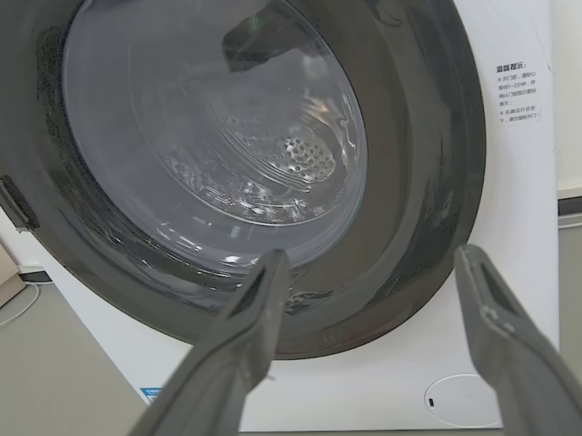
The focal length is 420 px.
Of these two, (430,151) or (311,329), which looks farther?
(311,329)

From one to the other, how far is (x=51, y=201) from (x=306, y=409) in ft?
1.32

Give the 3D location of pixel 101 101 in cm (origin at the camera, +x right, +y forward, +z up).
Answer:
(-18.3, 44.2, 11.4)

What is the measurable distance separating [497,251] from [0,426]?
104.6 centimetres

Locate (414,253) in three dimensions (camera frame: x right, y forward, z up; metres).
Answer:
(0.113, 0.364, -0.033)

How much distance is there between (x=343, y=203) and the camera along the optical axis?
39.2cm

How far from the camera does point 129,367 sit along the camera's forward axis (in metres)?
0.60

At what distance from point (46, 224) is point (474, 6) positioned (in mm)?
486

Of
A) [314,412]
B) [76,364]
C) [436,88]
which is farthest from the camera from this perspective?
[76,364]

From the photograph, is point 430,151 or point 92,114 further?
point 92,114

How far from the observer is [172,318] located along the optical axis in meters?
0.50

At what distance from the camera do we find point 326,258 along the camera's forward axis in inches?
15.99

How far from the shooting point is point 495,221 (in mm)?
349

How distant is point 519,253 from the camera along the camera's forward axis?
1.169 ft

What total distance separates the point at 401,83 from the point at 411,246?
14.5cm

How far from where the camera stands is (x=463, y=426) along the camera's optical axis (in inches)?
20.03

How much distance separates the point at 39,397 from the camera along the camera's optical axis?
96.8cm

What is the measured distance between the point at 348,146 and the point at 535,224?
183 mm

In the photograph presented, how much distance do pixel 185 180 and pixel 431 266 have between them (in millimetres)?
275

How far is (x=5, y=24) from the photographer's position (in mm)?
389

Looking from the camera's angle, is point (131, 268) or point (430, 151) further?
point (131, 268)

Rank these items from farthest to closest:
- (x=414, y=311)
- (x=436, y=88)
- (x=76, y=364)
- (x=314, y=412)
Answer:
(x=76, y=364)
(x=314, y=412)
(x=414, y=311)
(x=436, y=88)

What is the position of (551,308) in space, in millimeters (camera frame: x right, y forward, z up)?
(260, 372, -92)
